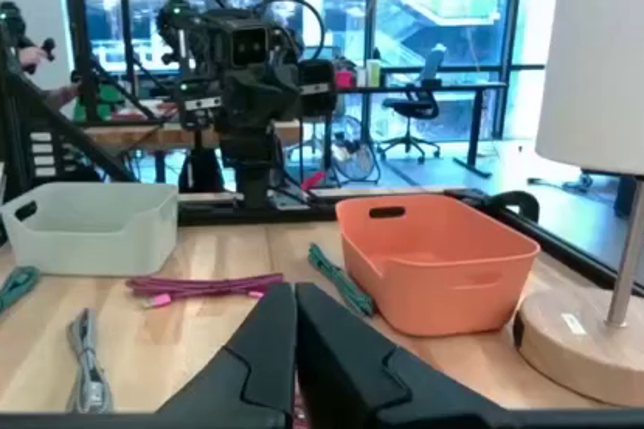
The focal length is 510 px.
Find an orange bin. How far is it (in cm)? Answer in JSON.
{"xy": [466, 280], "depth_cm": 42.7}
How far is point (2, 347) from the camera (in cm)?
45.5
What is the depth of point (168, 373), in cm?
41.5
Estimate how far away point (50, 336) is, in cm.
47.2
